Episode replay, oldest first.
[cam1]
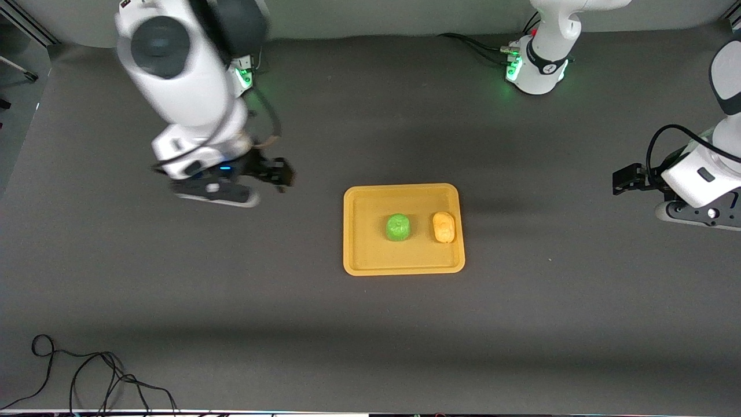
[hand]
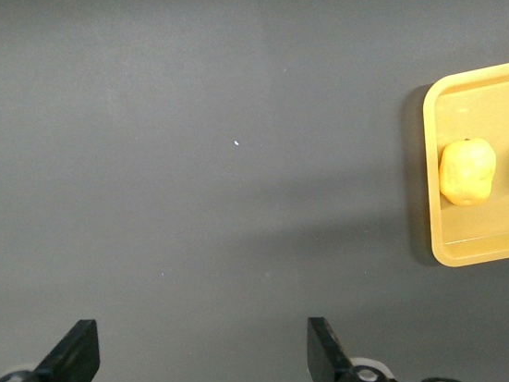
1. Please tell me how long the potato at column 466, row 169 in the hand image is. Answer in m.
It comes to about 0.088 m.
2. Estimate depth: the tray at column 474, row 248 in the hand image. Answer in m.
Somewhere near 0.514 m.
